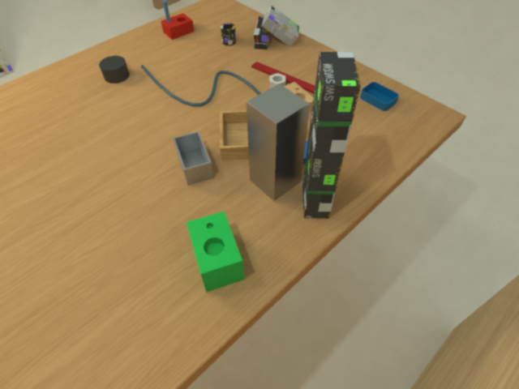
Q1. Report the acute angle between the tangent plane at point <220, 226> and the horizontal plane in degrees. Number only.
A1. 0

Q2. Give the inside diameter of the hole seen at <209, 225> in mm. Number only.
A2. 9

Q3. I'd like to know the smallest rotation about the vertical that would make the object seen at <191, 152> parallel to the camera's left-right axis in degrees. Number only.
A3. 69

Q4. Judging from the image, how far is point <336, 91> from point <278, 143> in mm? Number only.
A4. 127

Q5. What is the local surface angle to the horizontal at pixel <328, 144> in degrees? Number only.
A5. 90

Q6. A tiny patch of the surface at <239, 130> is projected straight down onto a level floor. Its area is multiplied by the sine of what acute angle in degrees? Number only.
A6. 90

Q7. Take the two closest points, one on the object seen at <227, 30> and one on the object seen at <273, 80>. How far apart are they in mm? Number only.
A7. 167

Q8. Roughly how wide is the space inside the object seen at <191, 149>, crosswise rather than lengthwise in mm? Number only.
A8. 39

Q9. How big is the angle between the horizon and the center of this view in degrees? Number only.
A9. 52

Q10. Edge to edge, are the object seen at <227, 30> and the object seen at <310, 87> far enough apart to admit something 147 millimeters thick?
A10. no

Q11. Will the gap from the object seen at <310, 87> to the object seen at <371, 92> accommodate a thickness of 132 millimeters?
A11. no

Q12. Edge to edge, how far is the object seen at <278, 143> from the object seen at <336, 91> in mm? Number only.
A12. 9

